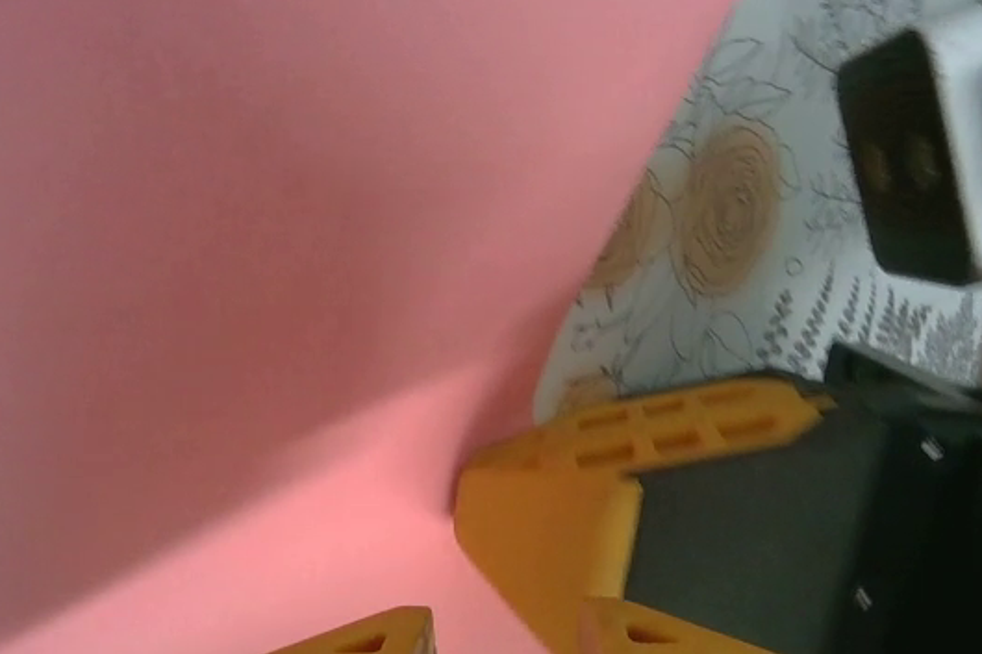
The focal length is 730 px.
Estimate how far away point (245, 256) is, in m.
0.099
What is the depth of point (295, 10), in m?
0.094
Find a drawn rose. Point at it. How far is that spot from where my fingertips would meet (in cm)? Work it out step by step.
Where the fingertips would meet: pixel (505, 636), depth ~ 9.3 cm
Drawn rose: pixel (727, 217), depth ~ 16.5 cm
Ahead = object depth - fingertip depth = 16.5 - 9.3 = 7.2 cm
Right of the fingertips ~ 5.2 cm
Down from the fingertips ~ -6.8 cm
Distance = sqrt(ahead**2 + right**2 + down**2) = sqrt(7.2**2 + 5.2**2 + (-6.8)**2) = 11.2 cm
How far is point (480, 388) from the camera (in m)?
0.134
